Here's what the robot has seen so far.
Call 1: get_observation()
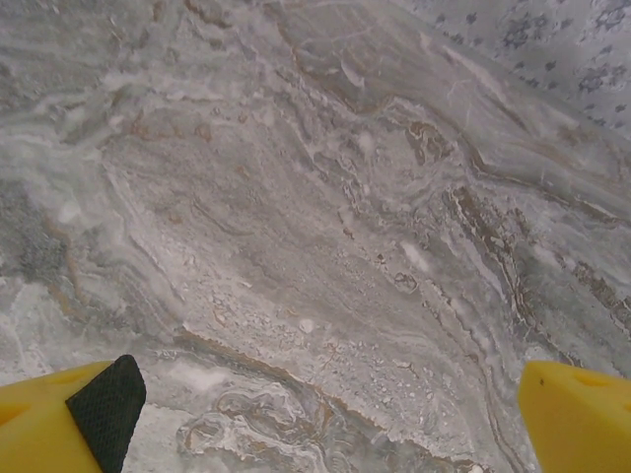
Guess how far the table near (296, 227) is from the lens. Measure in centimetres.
30 cm, roughly.
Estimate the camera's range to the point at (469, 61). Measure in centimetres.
It's 43 cm away.
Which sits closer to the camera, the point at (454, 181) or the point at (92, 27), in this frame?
The nearer one is the point at (92, 27).
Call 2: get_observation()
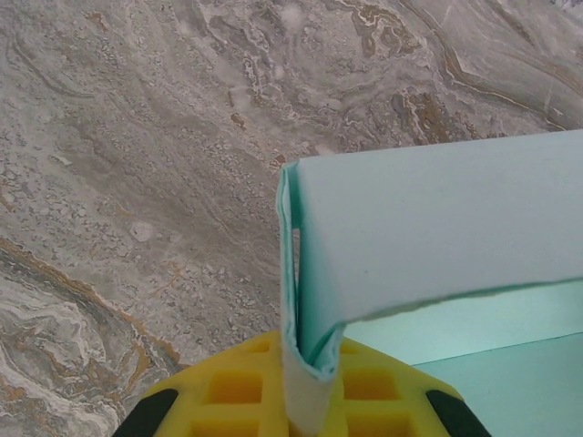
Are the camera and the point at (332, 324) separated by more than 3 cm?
Yes
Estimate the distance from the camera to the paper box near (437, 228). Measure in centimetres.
6 cm, roughly.
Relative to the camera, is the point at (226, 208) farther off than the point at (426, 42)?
No
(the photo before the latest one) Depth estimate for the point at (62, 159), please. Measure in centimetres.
Looks like 26 cm.
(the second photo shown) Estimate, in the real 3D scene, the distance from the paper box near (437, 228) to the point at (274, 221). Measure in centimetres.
Just about 15 cm.
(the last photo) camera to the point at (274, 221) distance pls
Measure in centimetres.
20 cm from the camera.
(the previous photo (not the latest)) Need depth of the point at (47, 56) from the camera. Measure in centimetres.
It's about 28 cm away.
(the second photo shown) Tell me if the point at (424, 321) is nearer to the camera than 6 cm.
No
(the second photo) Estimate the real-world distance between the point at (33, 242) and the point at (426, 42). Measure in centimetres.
Close to 28 cm.
